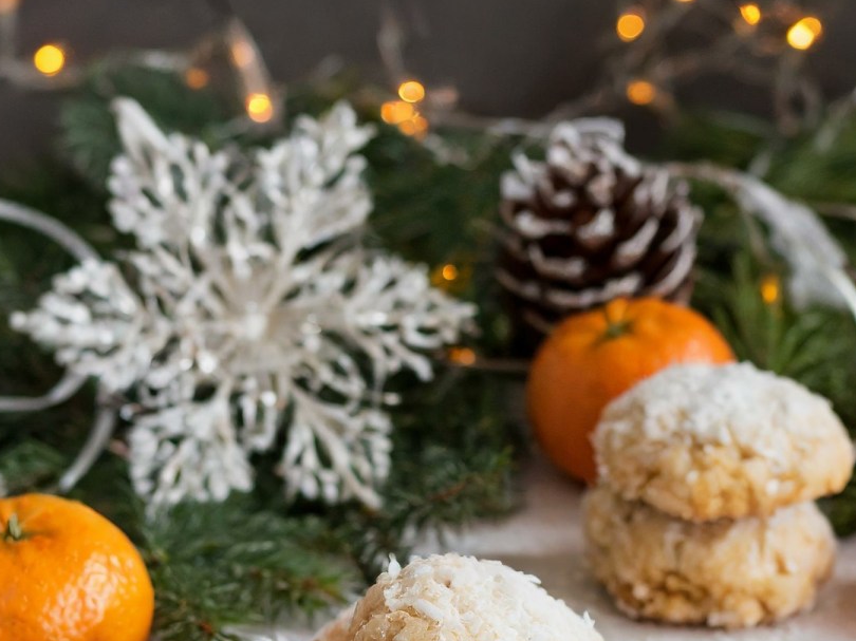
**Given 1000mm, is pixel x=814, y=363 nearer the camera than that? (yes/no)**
Yes.

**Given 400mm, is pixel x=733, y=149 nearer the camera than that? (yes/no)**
No.

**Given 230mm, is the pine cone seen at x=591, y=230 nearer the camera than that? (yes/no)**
No.

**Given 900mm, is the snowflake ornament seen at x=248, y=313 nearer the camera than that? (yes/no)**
Yes.

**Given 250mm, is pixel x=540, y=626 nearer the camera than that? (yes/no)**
No.

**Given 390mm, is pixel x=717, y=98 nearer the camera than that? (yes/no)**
No.

